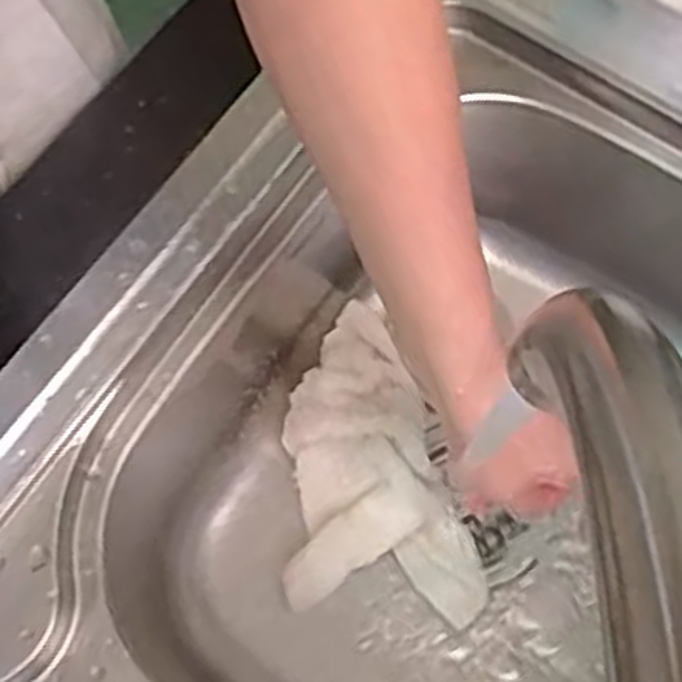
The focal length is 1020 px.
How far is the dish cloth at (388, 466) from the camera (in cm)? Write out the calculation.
Endpoints: (344, 306), (462, 630)
Real size ≈ 21.7 cm
Size in pixels = √((462 - 344)² + (630 - 306)²) = 345 px
Depth = focal length × real size / size in pixels = 1020 × 21.7 / 345 = 64.2 cm
